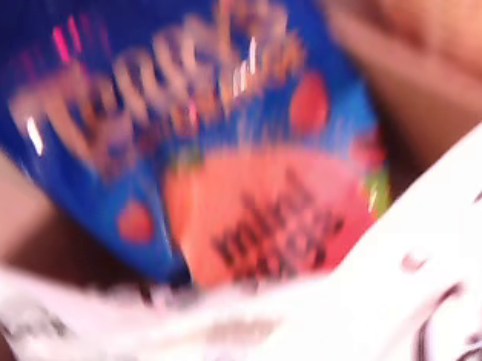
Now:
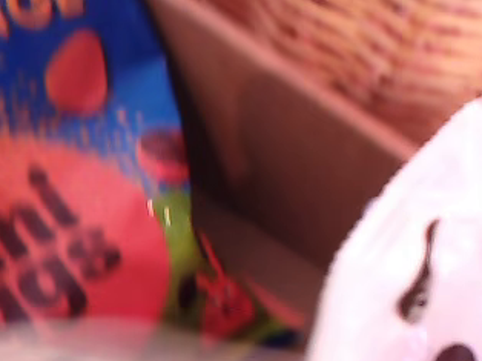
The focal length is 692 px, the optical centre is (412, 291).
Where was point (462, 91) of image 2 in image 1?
out of view
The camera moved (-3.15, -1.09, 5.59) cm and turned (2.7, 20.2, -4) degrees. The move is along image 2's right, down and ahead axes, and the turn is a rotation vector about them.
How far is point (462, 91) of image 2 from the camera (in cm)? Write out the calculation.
Match in image 1: out of view, so can't triangulate
Estimated depth ~ 18.0 cm
